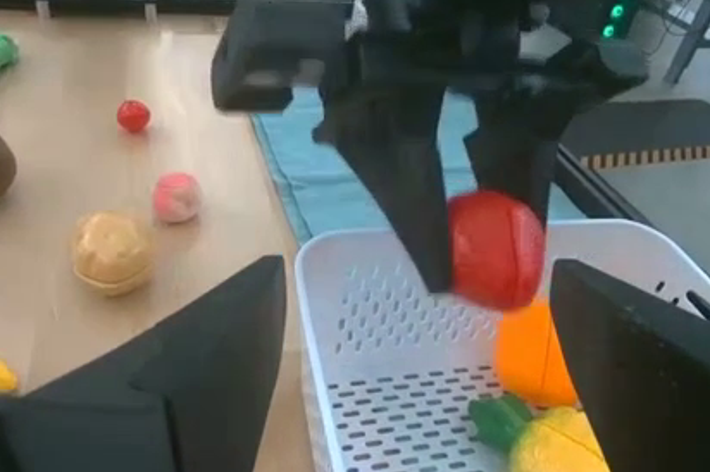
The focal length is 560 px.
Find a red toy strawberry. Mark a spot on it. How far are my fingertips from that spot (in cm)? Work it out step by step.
Where the fingertips would meet: pixel (417, 294), depth ≈ 10.9 cm
Red toy strawberry: pixel (497, 231), depth ≈ 19.8 cm
Forward = object depth - fingertip depth = 19.8 - 10.9 = 8.9 cm
Right of the fingertips ≈ 3.7 cm
Down from the fingertips ≈ -0.7 cm
Total distance = √(forward² + right² + down²) = √(8.9² + 3.7² + (-0.7)²) = 9.7 cm
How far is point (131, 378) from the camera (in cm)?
6.3
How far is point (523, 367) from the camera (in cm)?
27.3
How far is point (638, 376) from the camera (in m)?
0.076
